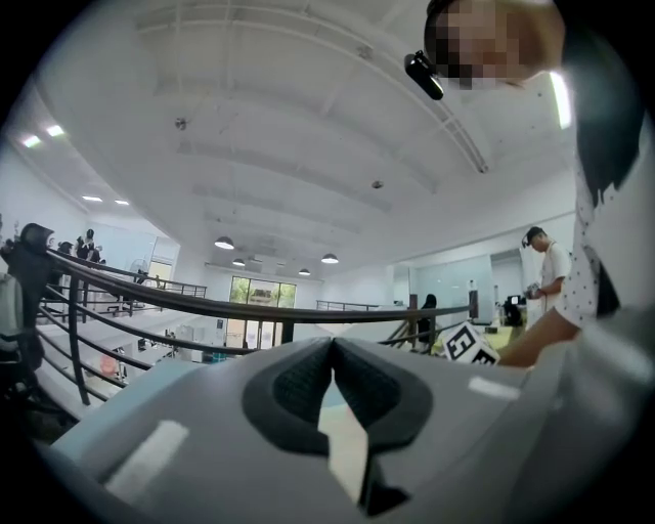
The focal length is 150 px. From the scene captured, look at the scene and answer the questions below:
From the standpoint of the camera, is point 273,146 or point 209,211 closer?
point 273,146

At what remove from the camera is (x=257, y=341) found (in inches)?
266.76

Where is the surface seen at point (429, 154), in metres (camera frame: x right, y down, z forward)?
(1.911, -2.096, 2.362)

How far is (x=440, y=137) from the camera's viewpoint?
194.7 cm

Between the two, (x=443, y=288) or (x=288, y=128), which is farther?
(x=443, y=288)

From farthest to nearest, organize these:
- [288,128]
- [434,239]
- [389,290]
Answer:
[389,290], [434,239], [288,128]

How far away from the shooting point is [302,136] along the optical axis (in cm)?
237.1

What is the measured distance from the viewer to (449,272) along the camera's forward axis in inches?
172.30

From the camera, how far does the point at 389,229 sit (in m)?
4.664

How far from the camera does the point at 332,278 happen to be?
7.329 meters

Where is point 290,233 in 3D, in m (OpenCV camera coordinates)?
(-1.626, -1.071, 5.916)

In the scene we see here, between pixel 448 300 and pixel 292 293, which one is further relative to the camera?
pixel 292 293

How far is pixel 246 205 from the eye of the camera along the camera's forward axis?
4123mm

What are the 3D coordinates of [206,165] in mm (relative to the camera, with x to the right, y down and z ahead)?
(-2981, -2285, 2725)

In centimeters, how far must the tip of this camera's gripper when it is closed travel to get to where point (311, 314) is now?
73.8

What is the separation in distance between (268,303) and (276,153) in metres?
5.792

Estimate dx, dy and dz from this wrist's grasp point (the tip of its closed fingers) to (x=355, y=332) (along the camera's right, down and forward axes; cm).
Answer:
(46.1, 133.0, 271.3)

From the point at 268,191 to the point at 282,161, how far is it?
122.2 cm

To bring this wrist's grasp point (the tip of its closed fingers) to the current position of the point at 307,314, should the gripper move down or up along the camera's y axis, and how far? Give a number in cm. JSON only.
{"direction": "down", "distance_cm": 23.3}

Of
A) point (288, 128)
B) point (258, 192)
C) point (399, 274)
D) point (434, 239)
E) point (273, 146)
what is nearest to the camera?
point (288, 128)

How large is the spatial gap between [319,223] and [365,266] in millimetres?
2328

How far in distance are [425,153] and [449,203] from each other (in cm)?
133.2

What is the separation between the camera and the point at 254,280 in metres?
6.406

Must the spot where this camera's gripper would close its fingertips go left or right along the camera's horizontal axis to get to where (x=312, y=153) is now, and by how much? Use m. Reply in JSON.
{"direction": "left", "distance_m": 0.390}

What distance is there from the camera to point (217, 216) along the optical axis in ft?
15.552

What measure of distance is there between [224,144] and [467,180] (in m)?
5.200

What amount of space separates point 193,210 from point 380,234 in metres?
6.316
